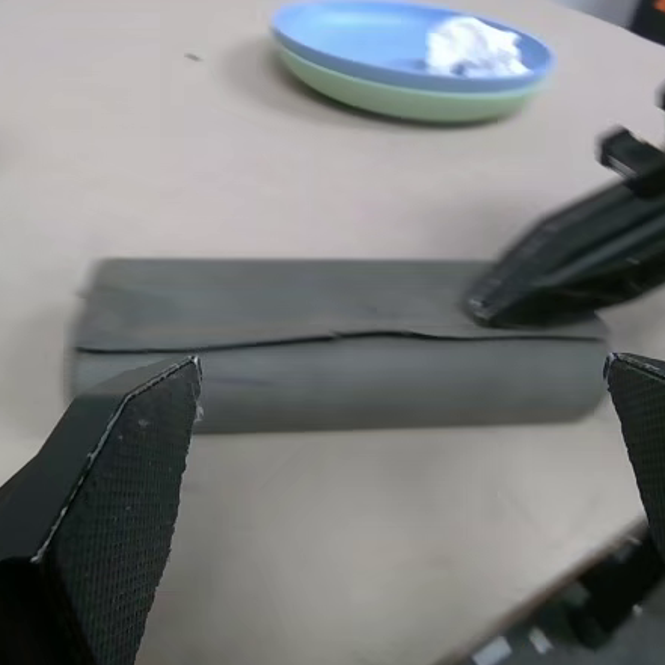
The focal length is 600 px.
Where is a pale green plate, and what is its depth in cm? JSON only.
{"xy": [418, 104], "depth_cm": 34.3}
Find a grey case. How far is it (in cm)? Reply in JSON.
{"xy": [308, 344], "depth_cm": 15.9}
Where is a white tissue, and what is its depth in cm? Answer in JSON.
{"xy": [465, 47], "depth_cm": 37.8}
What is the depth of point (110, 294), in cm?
16.1
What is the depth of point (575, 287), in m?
0.158
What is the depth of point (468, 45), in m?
0.377
